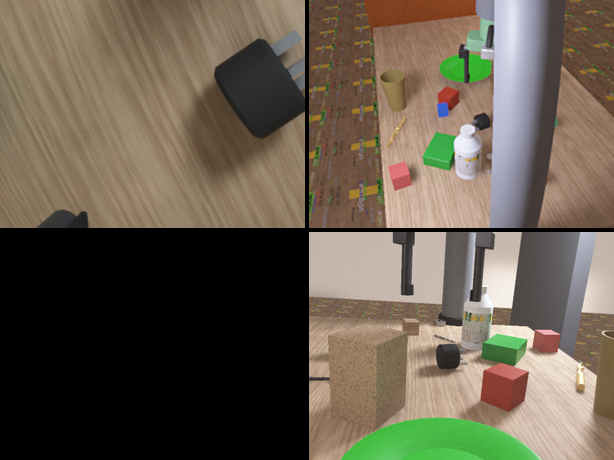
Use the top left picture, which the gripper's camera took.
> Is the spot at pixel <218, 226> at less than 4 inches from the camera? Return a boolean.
false
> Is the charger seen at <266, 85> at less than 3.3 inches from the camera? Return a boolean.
false
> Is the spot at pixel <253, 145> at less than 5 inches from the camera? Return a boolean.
false
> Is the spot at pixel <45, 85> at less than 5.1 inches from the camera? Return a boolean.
false
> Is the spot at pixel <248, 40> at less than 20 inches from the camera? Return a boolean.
true
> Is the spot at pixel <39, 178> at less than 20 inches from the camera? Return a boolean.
true
